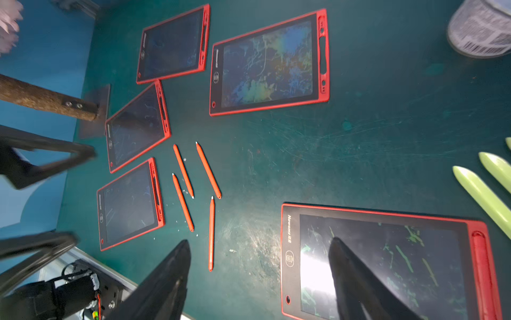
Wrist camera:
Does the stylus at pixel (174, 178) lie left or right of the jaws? Left
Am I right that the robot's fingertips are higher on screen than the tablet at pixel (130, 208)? No
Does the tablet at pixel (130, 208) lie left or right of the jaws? Left
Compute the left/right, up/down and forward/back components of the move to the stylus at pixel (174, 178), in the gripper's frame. 174 mm to the left; 130 mm down; 249 mm forward
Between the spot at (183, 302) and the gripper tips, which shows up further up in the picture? The gripper tips
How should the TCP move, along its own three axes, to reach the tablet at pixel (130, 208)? 300 mm to the left; 216 mm down; 256 mm forward
